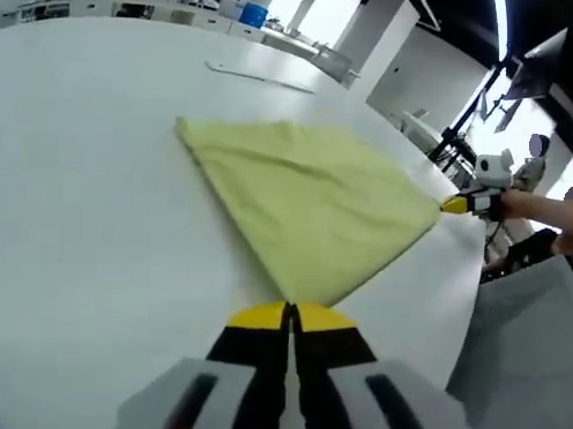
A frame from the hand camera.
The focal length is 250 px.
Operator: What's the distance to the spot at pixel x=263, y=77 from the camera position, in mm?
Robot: 477
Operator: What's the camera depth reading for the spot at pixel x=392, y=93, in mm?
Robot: 4313
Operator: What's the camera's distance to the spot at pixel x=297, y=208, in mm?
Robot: 201
